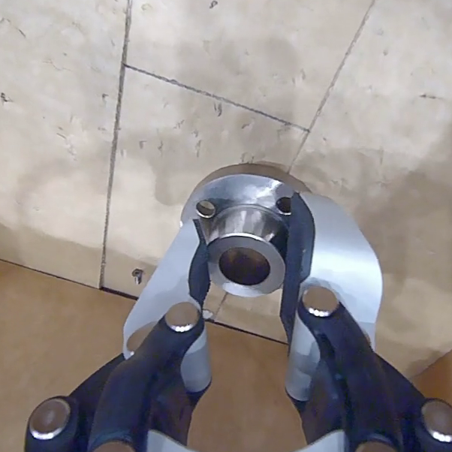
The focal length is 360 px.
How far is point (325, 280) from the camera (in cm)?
9.4
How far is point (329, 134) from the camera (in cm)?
11.9
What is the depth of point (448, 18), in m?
0.09
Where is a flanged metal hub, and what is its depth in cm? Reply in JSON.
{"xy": [240, 206], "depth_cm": 12.6}
